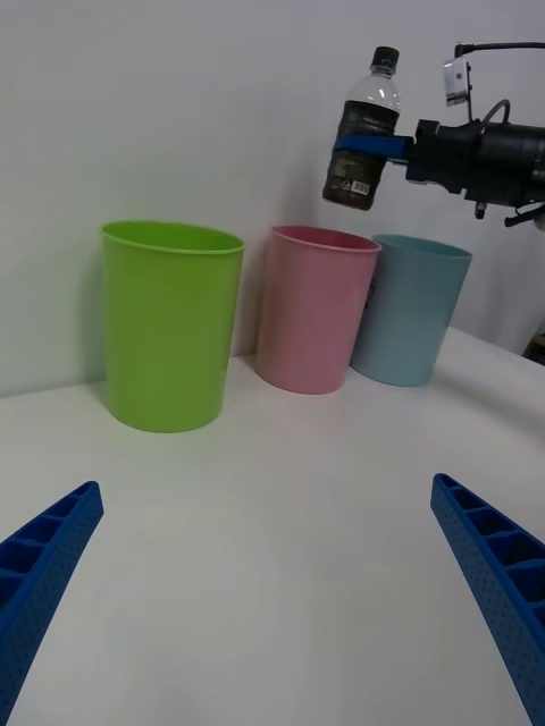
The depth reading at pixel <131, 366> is 0.478 m.
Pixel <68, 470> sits 0.430 m from the camera.
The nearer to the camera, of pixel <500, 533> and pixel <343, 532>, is pixel <500, 533>.
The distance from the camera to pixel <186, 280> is 0.429 m.
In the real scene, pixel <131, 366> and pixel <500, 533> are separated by 0.420 m, point to point.
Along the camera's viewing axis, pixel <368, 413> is 0.605 m out.
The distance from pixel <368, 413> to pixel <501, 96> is 0.699 m.
